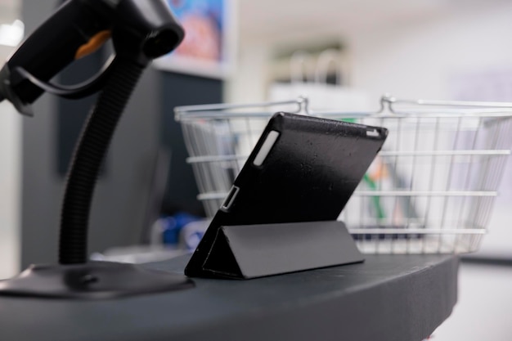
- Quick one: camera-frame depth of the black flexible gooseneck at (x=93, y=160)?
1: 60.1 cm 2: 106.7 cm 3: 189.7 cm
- 2
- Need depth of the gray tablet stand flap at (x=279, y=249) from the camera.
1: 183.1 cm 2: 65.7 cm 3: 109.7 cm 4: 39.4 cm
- 3
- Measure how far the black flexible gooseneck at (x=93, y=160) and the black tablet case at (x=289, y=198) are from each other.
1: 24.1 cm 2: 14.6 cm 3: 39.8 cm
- 1
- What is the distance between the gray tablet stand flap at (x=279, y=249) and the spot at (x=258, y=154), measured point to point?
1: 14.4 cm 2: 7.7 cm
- 1
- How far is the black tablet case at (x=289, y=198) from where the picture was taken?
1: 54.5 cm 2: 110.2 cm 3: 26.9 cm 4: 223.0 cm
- 2
